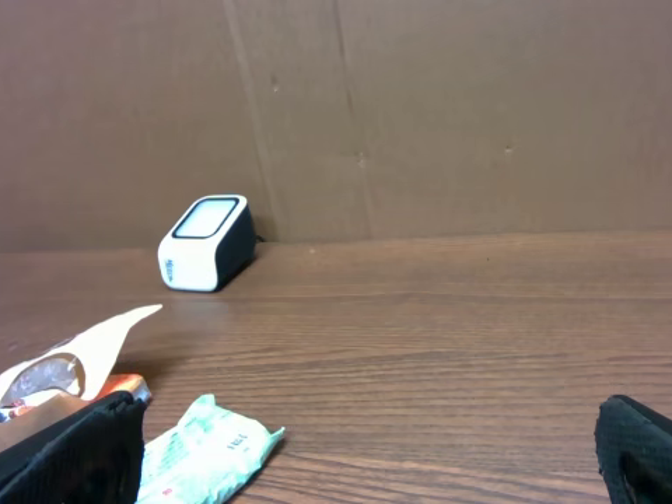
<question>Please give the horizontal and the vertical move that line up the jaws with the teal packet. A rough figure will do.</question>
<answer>12cm left, 18cm down</answer>
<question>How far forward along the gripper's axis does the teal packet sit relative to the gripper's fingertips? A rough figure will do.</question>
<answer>Around 15cm</answer>
